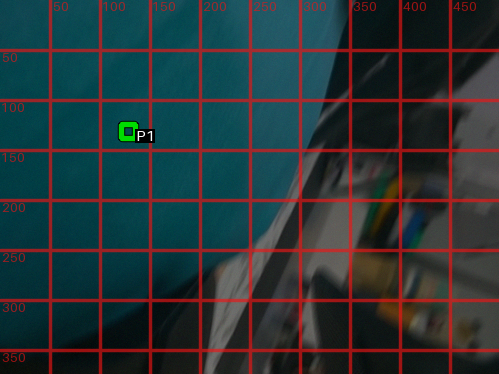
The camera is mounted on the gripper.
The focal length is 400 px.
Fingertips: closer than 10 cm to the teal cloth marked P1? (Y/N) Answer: Y
